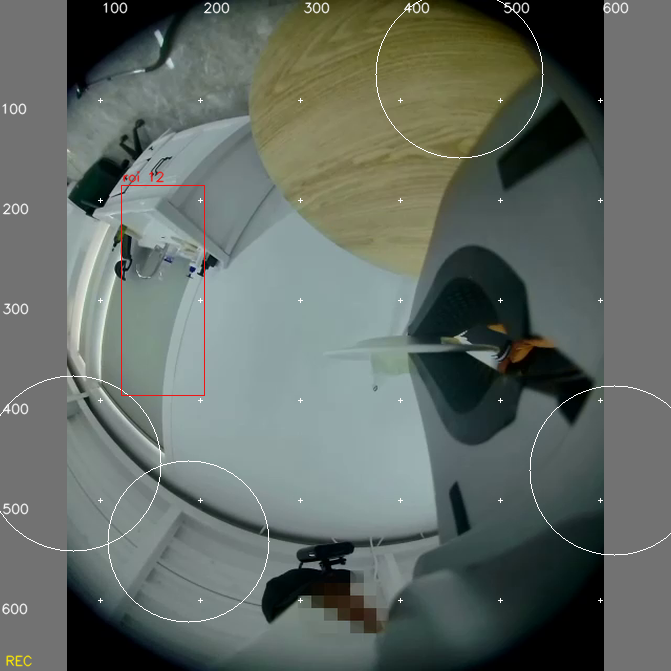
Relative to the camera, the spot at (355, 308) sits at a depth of 807 millimeters.
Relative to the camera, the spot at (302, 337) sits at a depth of 789 millimeters.
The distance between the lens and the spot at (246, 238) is 748 millimeters.
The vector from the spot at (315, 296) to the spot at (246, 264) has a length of 418 millimeters.
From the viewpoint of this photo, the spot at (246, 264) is 754 millimeters away.
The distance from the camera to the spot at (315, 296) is 790 millimeters.
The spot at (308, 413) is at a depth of 802 millimeters.
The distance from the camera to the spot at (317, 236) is 781 millimeters.
